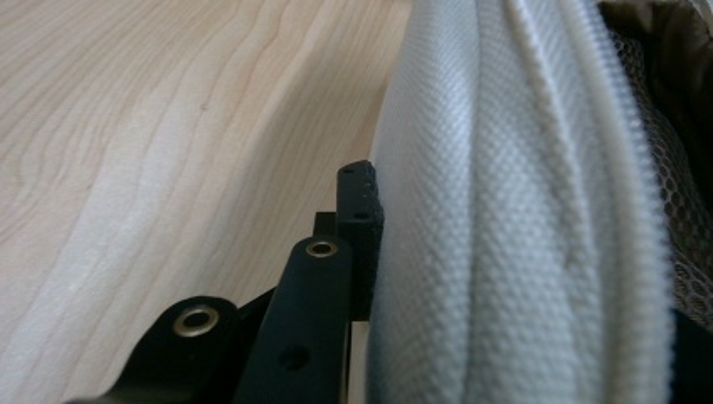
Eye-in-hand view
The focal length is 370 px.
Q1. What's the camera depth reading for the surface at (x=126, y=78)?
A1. 6.9 in

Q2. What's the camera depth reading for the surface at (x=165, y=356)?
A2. 2.1 in

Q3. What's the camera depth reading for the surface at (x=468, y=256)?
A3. 2.5 in

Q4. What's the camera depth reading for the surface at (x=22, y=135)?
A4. 5.9 in

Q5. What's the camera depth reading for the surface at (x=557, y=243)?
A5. 2.4 in

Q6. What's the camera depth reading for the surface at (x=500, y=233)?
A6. 2.5 in

